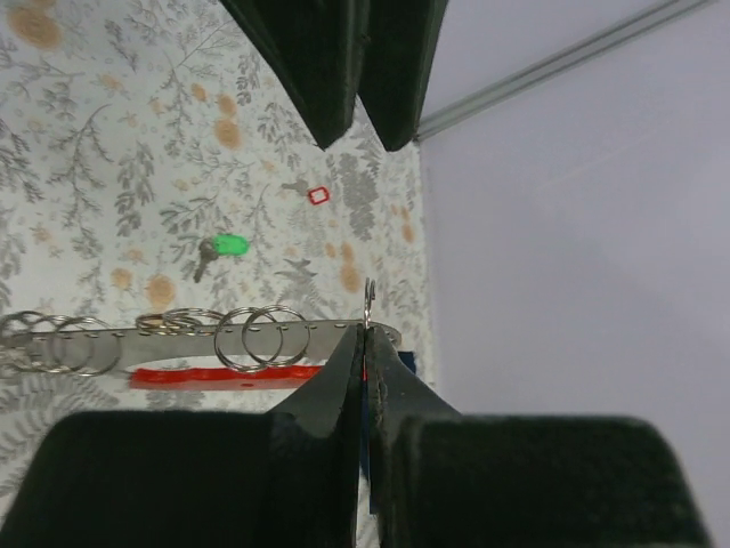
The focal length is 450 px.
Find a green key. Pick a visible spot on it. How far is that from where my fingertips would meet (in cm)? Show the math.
Where the fingertips would meet: at (366, 335), depth ≈ 14.9 cm
Green key: at (229, 244), depth ≈ 50.5 cm
Ahead = object depth − fingertip depth = 50.5 − 14.9 = 35.6 cm
Right of the fingertips ≈ -15.7 cm
Down from the fingertips ≈ -5.7 cm
Distance = √(ahead² + right² + down²) = √(35.6² + (-15.7)² + (-5.7)²) = 39.3 cm
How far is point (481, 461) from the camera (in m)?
0.03
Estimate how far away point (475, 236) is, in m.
0.86
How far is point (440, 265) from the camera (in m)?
0.90
